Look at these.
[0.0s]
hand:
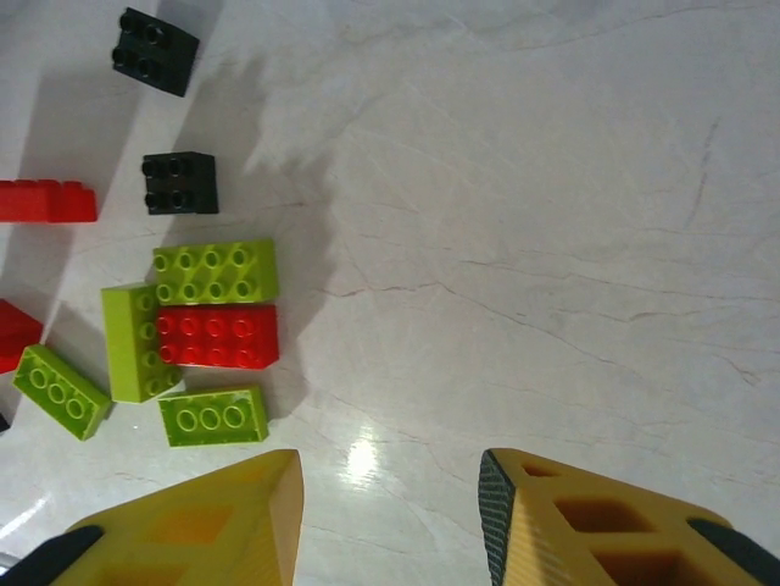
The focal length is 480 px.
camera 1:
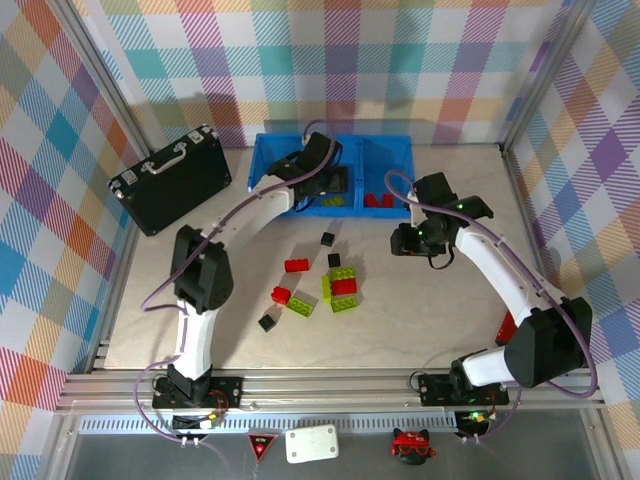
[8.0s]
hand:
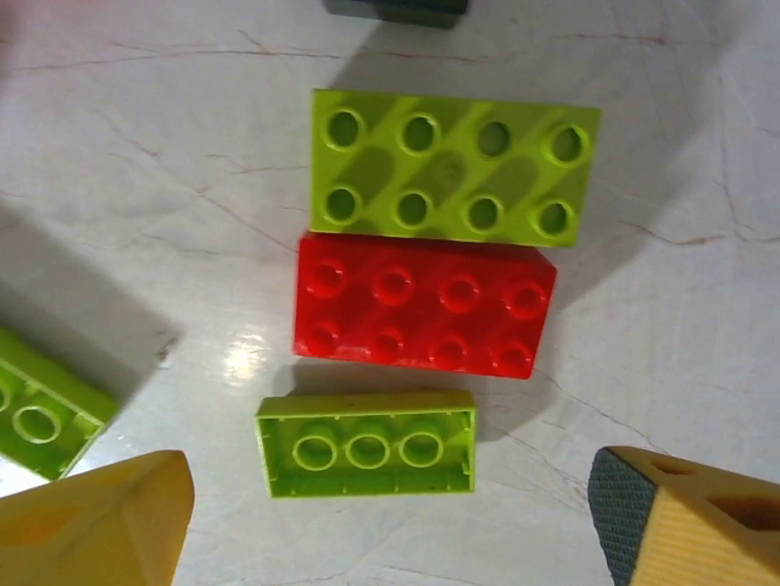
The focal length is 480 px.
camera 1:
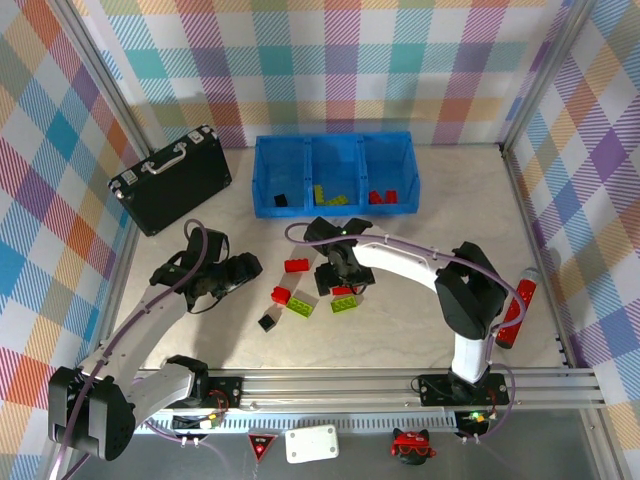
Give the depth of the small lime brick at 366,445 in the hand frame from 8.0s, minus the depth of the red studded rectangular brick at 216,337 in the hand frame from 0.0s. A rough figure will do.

-0.11 m

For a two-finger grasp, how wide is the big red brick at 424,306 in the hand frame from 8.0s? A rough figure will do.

0.03 m

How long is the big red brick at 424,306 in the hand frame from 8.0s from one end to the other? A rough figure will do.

0.06 m

